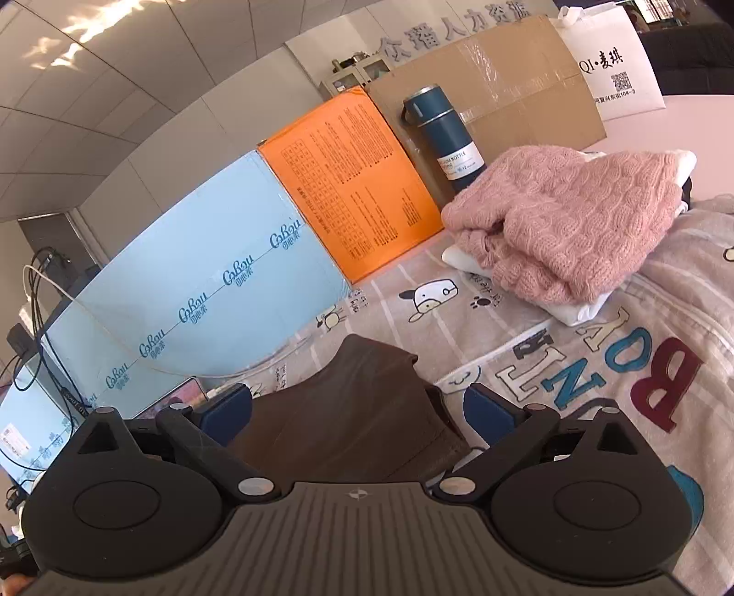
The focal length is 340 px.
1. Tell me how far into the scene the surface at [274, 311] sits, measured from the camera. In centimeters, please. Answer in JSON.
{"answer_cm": 49.6}
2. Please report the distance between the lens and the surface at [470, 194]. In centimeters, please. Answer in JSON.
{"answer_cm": 38.3}
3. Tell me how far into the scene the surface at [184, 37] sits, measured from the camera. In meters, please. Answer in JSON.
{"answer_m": 1.851}
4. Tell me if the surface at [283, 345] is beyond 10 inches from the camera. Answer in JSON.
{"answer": true}
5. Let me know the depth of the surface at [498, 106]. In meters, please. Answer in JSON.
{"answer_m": 0.473}
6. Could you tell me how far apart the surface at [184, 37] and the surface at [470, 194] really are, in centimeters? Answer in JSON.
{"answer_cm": 292.7}
